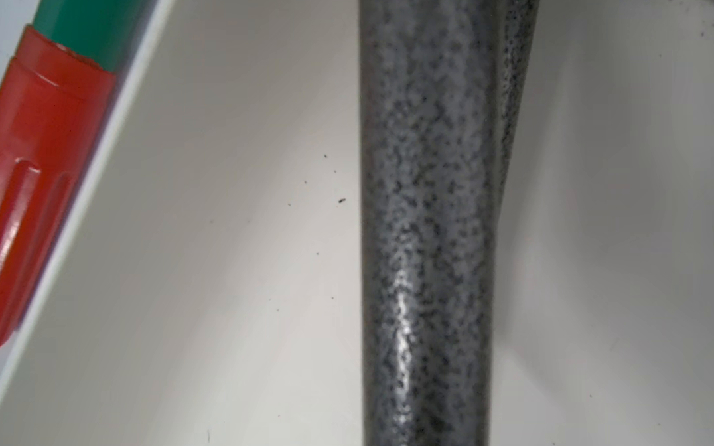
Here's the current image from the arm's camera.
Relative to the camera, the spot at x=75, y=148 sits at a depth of 0.165 m.
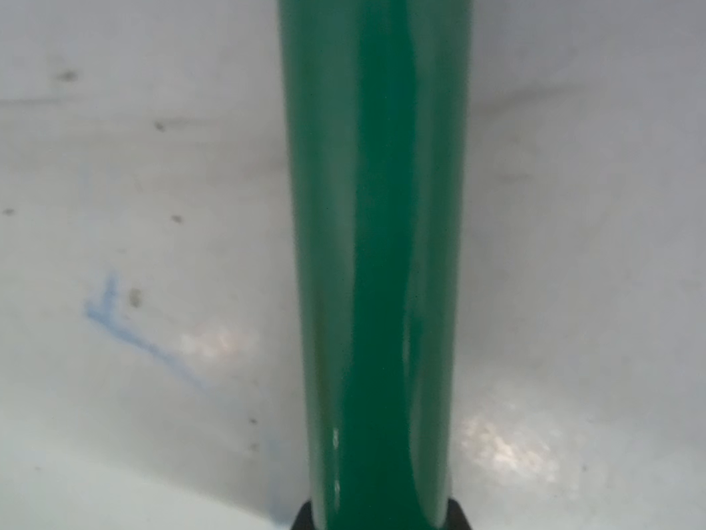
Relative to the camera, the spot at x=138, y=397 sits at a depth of 0.084 m.
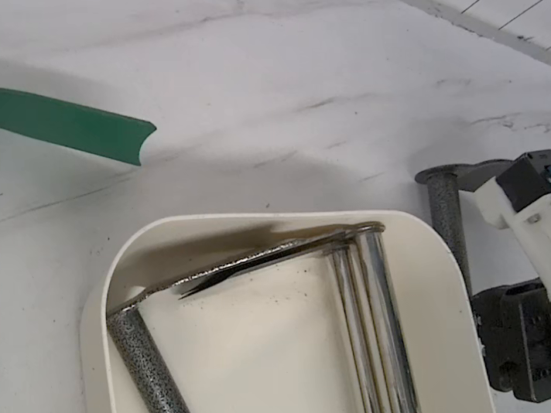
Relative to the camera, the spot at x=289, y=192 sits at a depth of 0.433 m.
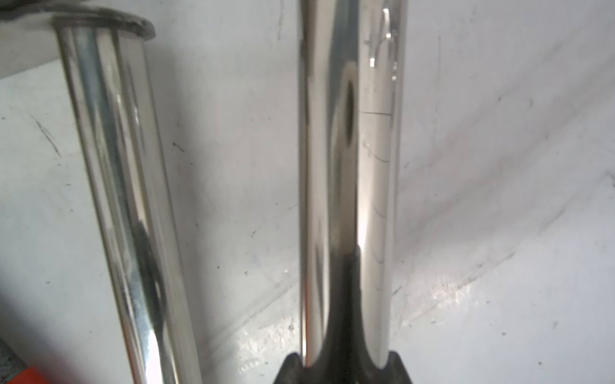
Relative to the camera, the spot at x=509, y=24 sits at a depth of 0.101 m.
